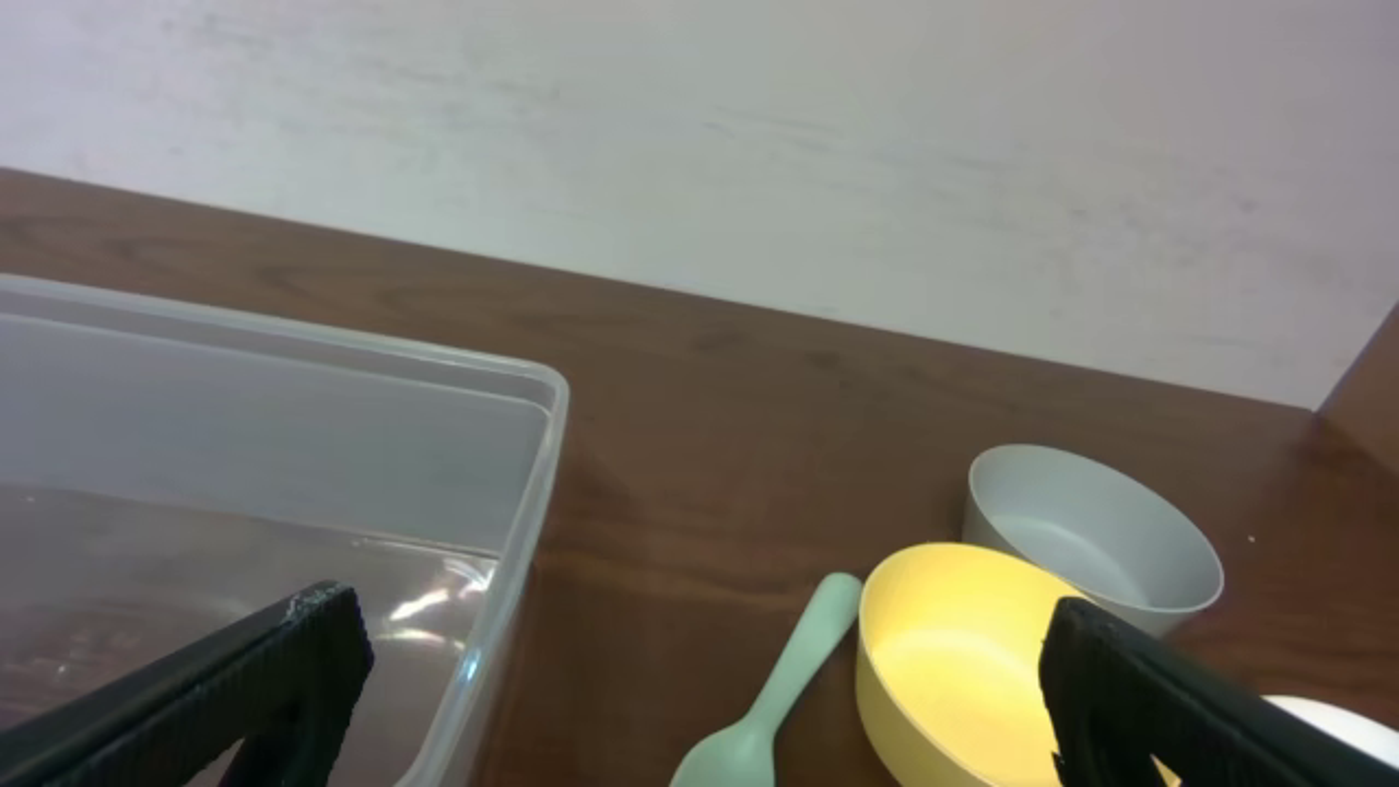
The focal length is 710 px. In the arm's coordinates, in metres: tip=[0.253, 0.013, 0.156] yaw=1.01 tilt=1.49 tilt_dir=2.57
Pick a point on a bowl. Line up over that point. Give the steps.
Bowl: at (1061, 512)
Where the gripper would land: below the image
Offset right in the image ≈ 0.229 m
Offset up in the image ≈ 0.255 m
Image right, in the arm's axes = (cos(yaw), sin(yaw)) = (cos(1.01), sin(1.01)) = (0.532, 0.847)
Image up, in the arm's axes = (-sin(yaw), cos(yaw)) = (-0.847, 0.532)
Move = offset right * image right + offset up * image up = 0.229 * (0.532, 0.847) + 0.255 * (-0.847, 0.532) = (-0.094, 0.330) m
New position = tip + move = (0.253, 0.013) + (-0.094, 0.330) = (0.159, 0.343) m
Length of the move = sqrt((-0.094)^2 + 0.330^2) = 0.343 m
Lined up before moving (within 0.02 m)? 0.343 >= 0.02, so no
